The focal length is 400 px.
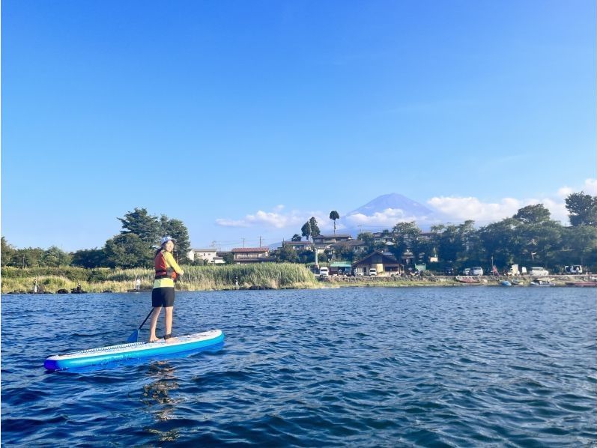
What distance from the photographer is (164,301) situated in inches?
472

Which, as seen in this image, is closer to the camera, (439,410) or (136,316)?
(439,410)

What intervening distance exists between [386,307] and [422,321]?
311 inches

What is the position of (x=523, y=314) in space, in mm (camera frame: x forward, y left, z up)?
(23656, -13270, -5344)

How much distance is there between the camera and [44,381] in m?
8.96

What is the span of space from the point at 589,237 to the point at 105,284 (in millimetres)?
79455

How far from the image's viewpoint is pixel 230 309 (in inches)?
987

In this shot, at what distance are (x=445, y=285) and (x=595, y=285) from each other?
21.7 m

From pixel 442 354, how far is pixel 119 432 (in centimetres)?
914

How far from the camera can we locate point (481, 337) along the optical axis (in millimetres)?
15108

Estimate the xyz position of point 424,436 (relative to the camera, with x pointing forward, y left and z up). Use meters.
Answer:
(6.20, -1.95, -3.29)

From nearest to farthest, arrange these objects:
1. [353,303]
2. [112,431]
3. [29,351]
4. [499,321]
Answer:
[112,431] → [29,351] → [499,321] → [353,303]

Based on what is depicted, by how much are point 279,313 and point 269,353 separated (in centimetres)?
1116

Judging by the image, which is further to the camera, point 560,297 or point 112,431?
point 560,297

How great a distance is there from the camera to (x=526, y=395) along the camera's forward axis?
27.0 feet

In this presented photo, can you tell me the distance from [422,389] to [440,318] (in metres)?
13.9

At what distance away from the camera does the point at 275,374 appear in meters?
9.64

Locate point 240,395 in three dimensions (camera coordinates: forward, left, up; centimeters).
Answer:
(810, 118, -348)

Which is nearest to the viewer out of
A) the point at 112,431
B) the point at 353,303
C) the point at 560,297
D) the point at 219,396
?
the point at 112,431

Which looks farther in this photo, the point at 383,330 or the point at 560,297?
the point at 560,297

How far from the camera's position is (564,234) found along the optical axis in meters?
75.5

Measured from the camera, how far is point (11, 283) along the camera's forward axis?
45.9 metres

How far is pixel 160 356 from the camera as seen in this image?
37.9 ft
